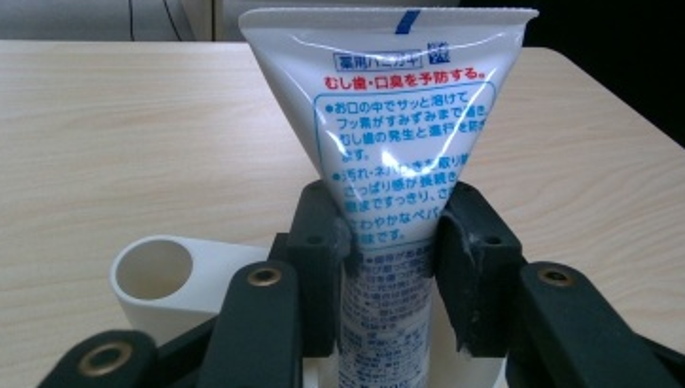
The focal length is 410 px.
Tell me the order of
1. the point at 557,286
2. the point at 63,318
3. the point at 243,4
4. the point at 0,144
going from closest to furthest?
the point at 557,286
the point at 63,318
the point at 0,144
the point at 243,4

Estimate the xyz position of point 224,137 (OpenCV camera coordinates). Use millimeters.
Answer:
(-86, -41, 299)

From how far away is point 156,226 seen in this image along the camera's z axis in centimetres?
23.8

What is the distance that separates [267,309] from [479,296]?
3.9 centimetres

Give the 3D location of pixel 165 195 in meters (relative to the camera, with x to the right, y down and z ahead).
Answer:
(-0.109, 0.001, 0.254)

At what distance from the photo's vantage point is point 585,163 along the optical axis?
37.5 cm

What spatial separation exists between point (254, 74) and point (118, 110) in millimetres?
116

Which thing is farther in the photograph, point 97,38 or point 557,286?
point 97,38

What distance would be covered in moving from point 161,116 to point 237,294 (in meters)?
0.271

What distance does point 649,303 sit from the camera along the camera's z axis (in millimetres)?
275

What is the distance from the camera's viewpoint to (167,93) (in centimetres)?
32.0

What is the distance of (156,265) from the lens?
12.1 cm

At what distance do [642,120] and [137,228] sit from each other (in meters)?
0.523

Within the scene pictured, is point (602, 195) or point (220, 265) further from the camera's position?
point (602, 195)

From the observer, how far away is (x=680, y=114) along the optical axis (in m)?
0.817

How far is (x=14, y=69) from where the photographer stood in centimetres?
30.2

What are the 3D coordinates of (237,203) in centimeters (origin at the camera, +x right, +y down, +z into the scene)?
(-6.6, 0.6, 26.1)

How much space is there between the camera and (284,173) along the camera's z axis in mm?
287

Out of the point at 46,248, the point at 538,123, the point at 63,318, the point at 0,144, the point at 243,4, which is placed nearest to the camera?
the point at 63,318

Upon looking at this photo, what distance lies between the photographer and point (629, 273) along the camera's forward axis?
0.290 meters

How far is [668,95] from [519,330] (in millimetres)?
1019

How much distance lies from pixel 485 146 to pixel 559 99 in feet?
0.529

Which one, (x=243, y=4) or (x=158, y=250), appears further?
(x=243, y=4)
